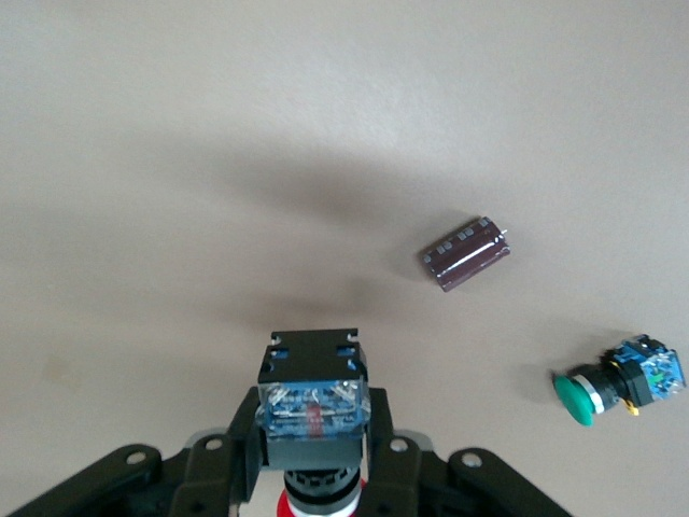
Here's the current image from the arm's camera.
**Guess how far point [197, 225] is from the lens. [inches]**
11.5

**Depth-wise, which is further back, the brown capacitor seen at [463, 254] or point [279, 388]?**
brown capacitor seen at [463, 254]

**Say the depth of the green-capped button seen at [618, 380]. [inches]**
11.8

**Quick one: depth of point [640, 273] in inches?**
11.7

